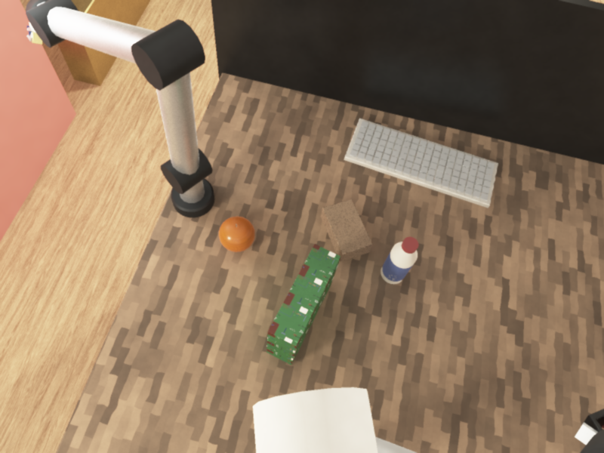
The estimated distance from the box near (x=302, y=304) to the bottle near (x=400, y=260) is 9.0 inches.
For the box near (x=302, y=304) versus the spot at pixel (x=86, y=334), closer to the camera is the box near (x=302, y=304).
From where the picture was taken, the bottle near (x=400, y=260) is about 38.3 inches away.
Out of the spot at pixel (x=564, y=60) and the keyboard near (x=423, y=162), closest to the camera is the spot at pixel (x=564, y=60).
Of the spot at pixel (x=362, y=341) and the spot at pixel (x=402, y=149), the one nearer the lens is the spot at pixel (x=362, y=341).
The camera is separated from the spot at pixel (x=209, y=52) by 94.6 inches.
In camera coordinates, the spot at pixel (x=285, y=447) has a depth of 11.4 inches.
